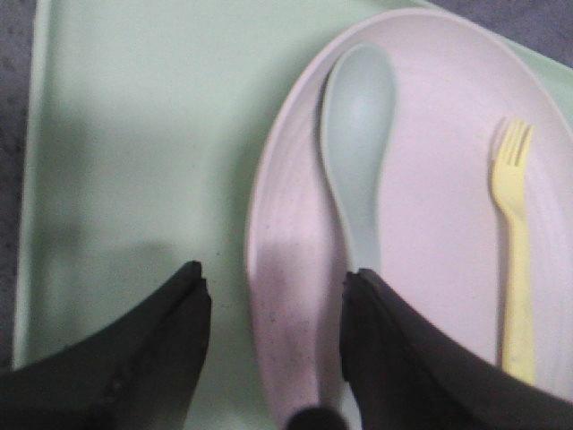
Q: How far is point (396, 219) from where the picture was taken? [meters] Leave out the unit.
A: 0.203
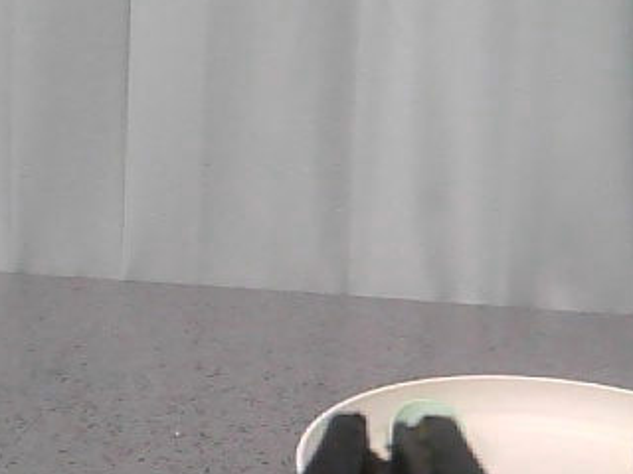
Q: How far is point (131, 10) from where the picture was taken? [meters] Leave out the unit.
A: 0.764
